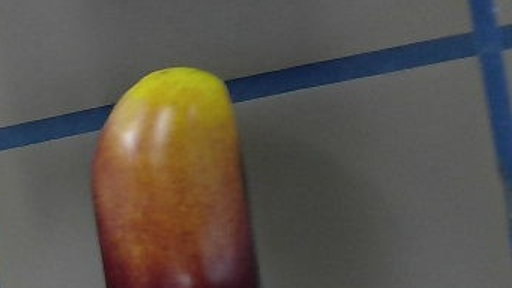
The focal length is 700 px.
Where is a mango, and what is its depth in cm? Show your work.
Location: (173, 228)
Edge pixels: (98, 231), (248, 210)
Apparent span = sqrt((248 - 98)**2 + (231 - 210)**2) = 151 px
Real span ~ 5.8 cm
Distance = focal length * real span / apparent span = 700 * 5.8 / 151 = 26.9 cm
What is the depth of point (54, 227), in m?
0.307
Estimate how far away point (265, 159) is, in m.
0.301
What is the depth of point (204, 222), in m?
0.258
